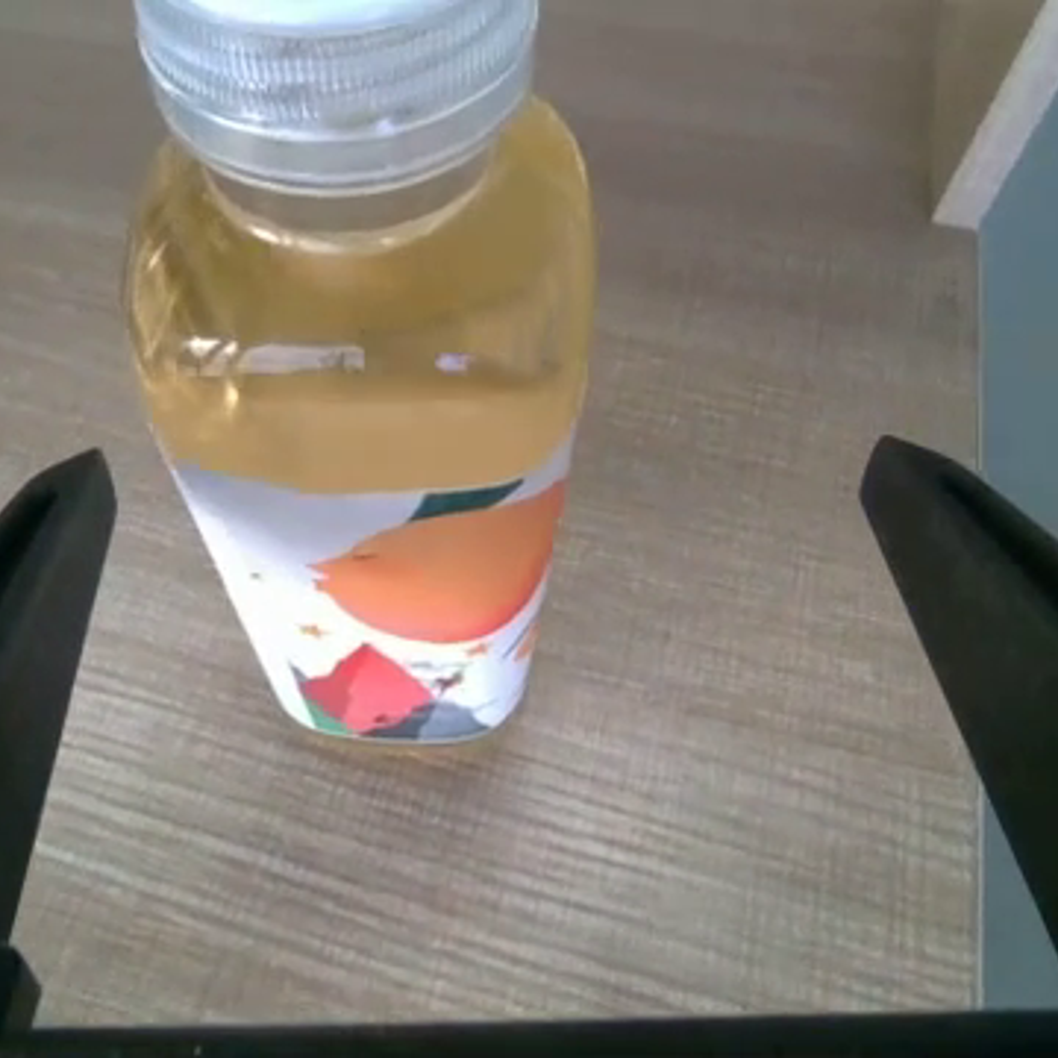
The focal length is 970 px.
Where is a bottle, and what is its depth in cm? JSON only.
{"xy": [362, 263], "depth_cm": 10.7}
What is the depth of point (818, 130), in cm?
35.8
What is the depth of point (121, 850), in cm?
21.8
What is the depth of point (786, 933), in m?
0.20
